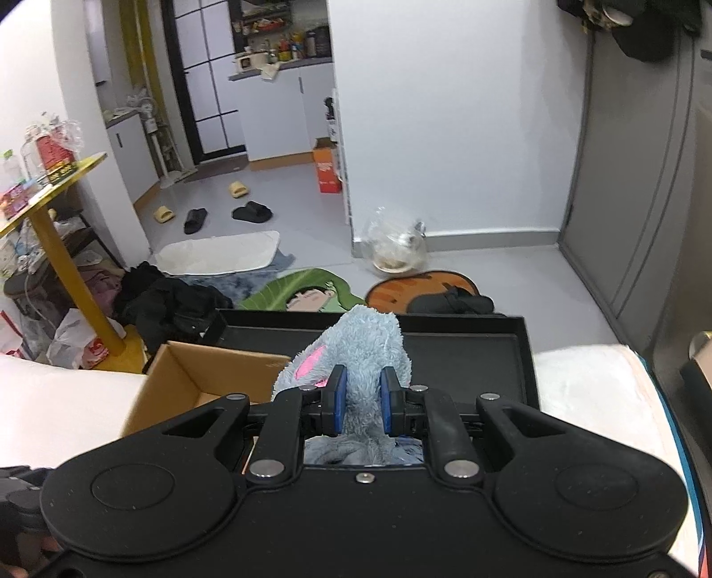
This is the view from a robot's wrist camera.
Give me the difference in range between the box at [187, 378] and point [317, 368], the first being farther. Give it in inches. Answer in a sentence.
From the camera, the box at [187, 378] is more distant than point [317, 368] by 7.3 in.
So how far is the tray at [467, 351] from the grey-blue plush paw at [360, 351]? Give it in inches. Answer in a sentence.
distance from the tray at [467, 351] to the grey-blue plush paw at [360, 351] is roughly 10.2 in
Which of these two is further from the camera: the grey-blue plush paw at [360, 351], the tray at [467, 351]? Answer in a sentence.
From the camera's viewpoint, the farther of the grey-blue plush paw at [360, 351] and the tray at [467, 351] is the tray.
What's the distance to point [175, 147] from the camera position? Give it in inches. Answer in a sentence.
Point [175, 147] is at a depth of 90.4 in.
